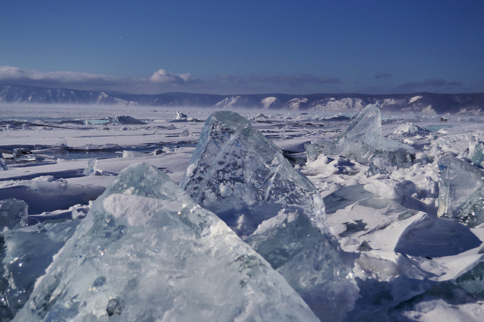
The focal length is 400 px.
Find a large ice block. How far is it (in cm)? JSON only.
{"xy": [247, 176], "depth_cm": 197.8}
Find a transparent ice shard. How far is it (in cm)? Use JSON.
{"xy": [363, 137], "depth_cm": 495.2}
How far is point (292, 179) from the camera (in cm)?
197.7
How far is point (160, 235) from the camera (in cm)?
153.5
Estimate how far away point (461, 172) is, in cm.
264.1
